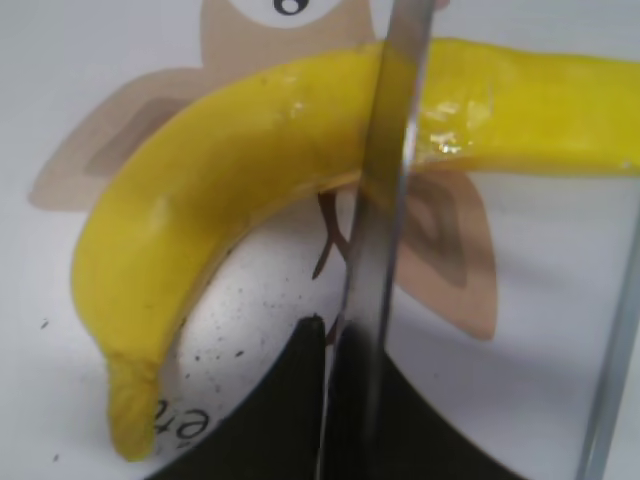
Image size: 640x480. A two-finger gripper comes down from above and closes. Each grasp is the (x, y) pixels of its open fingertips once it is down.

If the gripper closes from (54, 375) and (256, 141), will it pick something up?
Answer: No

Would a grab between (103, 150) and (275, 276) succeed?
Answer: Yes

